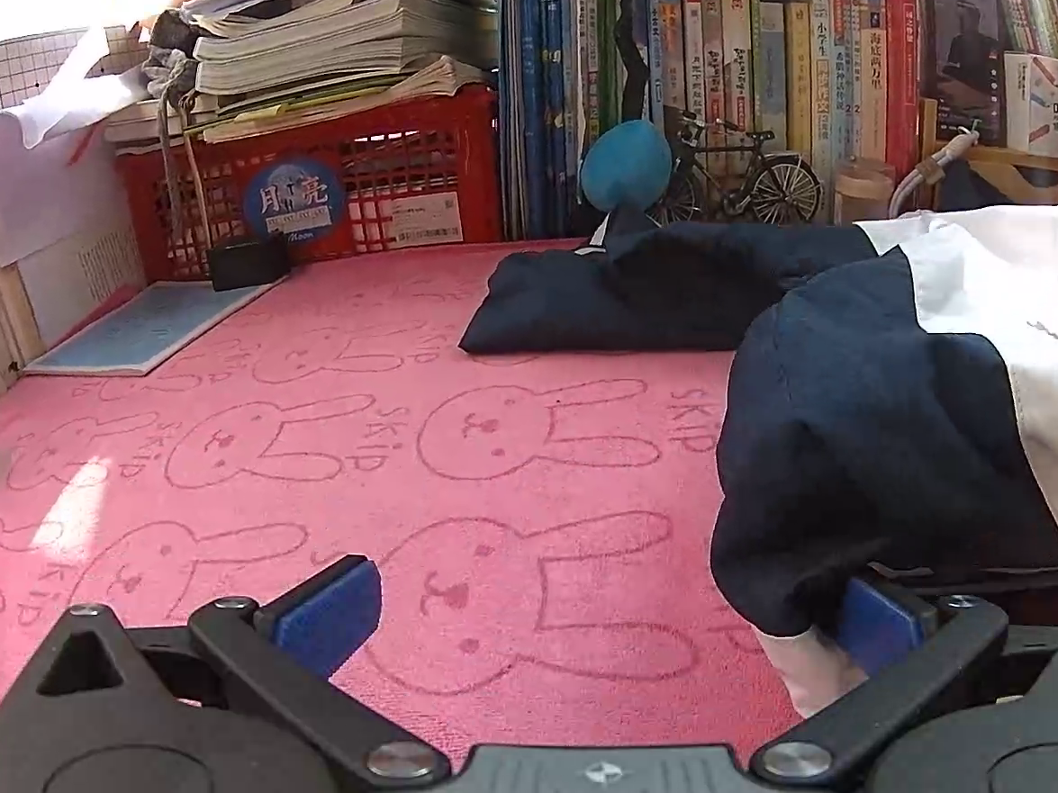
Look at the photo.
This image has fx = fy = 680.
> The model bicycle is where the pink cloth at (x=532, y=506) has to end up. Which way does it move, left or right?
right
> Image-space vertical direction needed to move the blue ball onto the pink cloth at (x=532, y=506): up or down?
down
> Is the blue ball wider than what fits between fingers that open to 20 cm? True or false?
false
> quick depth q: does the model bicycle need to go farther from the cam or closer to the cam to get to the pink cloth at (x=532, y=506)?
closer
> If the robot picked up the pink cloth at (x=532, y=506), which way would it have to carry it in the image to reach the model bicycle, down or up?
up
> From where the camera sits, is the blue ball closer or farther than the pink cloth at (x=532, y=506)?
farther
